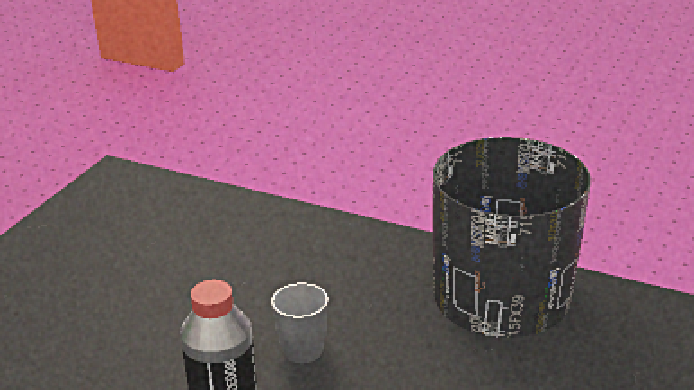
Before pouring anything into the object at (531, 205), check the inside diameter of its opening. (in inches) approximately 5 inches
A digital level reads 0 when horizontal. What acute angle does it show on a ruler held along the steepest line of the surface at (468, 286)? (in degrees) approximately 87°
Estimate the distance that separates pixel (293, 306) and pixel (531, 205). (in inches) approximately 9 inches
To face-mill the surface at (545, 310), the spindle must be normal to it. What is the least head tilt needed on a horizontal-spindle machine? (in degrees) approximately 3°
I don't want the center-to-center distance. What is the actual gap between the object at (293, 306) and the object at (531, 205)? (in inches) approximately 4 inches
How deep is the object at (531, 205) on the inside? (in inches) approximately 5 inches
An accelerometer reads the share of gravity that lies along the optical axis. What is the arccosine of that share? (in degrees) approximately 58°
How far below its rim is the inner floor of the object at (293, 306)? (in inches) approximately 2 inches
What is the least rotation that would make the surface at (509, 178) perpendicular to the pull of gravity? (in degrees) approximately 89°
